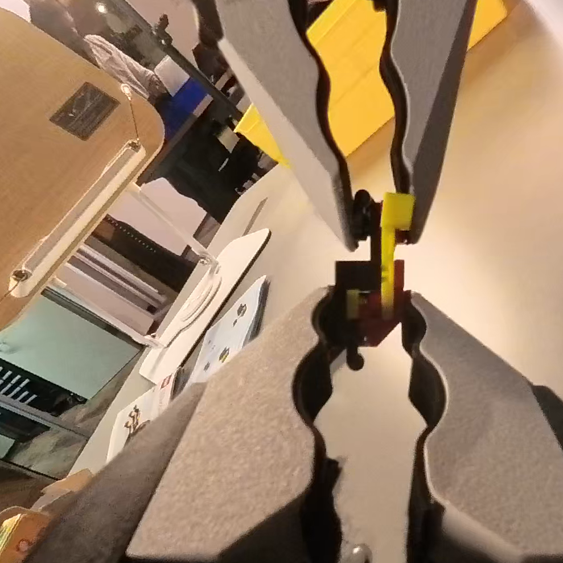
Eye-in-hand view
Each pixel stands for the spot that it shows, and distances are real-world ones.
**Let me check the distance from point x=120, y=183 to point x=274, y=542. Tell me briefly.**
Point x=120, y=183 and point x=274, y=542 sit about 561 mm from each other.

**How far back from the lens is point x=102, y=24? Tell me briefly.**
The camera sees point x=102, y=24 at a depth of 3564 mm.

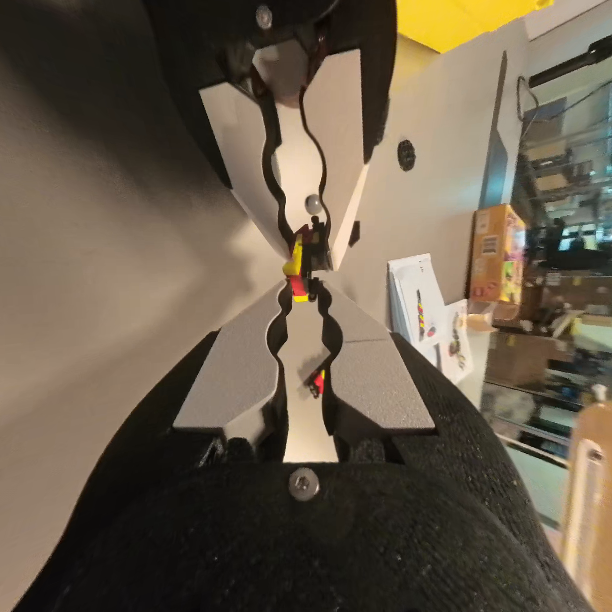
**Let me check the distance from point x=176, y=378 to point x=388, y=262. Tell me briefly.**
Point x=176, y=378 and point x=388, y=262 sit about 261 mm from each other.

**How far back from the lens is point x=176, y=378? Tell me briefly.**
The camera sees point x=176, y=378 at a depth of 78 mm.

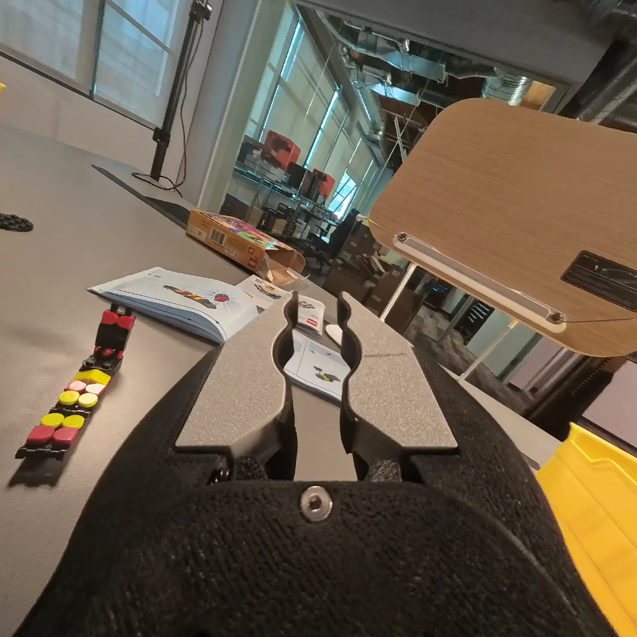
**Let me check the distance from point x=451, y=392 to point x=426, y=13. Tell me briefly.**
Point x=451, y=392 and point x=426, y=13 sit about 3377 mm from each other.

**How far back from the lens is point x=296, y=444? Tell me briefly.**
The camera sees point x=296, y=444 at a depth of 197 mm.

